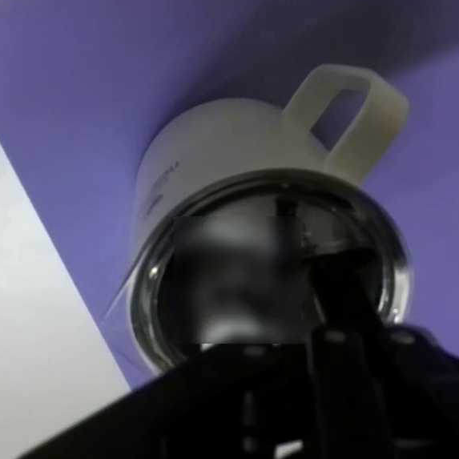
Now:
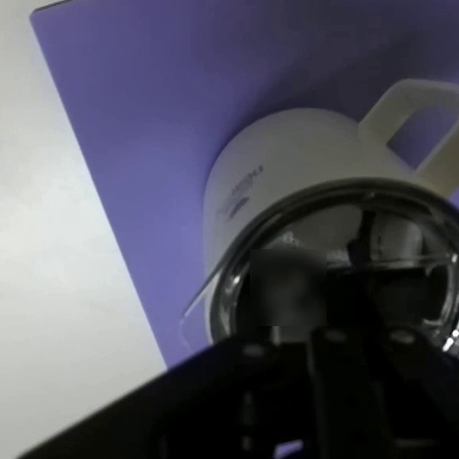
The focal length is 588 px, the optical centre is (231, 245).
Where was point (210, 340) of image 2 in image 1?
[133, 340]
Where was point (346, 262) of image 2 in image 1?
[262, 254]
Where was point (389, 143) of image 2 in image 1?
[313, 129]
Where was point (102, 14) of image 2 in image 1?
[13, 15]
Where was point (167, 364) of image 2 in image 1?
[118, 362]
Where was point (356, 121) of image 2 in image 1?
[279, 108]
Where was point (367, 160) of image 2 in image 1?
[279, 150]
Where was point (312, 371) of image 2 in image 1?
on the gripper
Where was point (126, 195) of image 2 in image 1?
[58, 196]
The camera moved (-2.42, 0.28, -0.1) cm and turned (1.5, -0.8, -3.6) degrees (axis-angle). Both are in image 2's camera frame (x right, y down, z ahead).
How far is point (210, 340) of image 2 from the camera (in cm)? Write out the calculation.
In image 1: (133, 340)
Lens distortion: small
Corrected for the turn = (133, 340) rotated by (-1.5, 0.8, 3.6) degrees = (135, 350)
Shift in x = 135 − 210 = -75 px
Pixels from centre = 135 − 231 = -96 px
Depth = (focal length × move right − pixels from centre × move ahead) ÷ shift = (588 × (-2.42) − (-96) × (-0.1)) ÷ (-75) = (-1422.96 − 9.6) ÷ (-75) = -1432.56 ÷ (-75) = 19.1 cm
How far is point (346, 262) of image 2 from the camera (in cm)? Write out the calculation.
In image 1: (262, 254)
Lens distortion: small
Corrected for the turn = (262, 254) rotated by (-1.5, 0.8, 3.6) degrees = (269, 272)
Shift in x = 269 − 346 = -77 px
Pixels from centre = 269 − 231 = 38 px
Depth = (focal length × move right − pixels from centre × move ahead) ÷ shift = (588 × (-2.42) − 38 × (-0.1)) ÷ (-77) = (-1422.96 − (-3.8)) ÷ (-77) = -1419.16 ÷ (-77) = 18.4 cm
